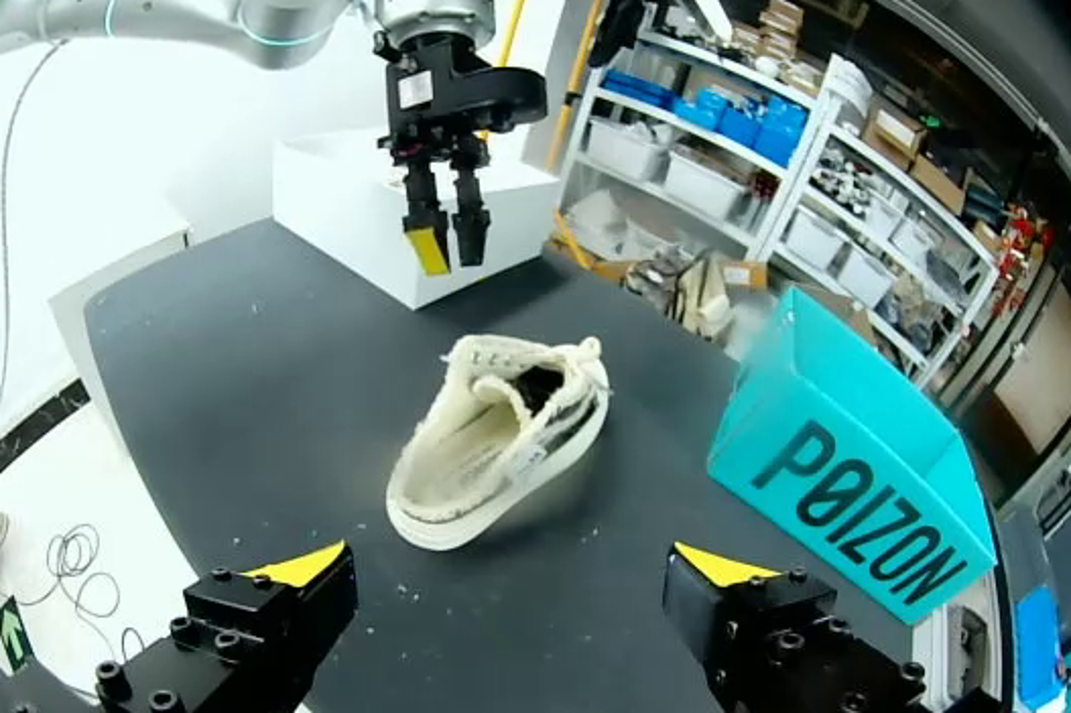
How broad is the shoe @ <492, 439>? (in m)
0.124 m
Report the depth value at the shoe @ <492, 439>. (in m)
0.357 m
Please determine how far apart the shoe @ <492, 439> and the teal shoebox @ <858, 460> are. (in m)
0.350 m
